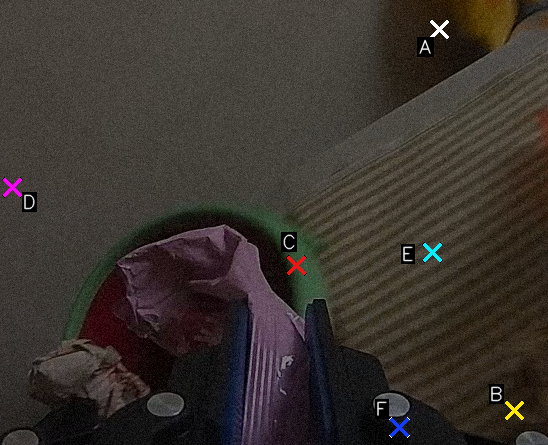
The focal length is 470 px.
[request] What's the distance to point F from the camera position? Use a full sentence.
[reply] Looking through the camera, point F is about 0.070 metres away.
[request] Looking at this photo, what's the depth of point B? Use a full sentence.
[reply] From where the picture was taken, point B is about 0.208 metres away.
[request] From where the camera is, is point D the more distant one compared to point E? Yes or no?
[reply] yes
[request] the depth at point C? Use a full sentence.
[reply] Point C lies at roughly 0.297 metres from the camera.
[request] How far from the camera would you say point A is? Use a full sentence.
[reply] The camera depth at point A is 0.725 metres.
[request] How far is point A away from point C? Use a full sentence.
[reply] In the real scene, point A and point C are separated by 0.622 metres, point to point.
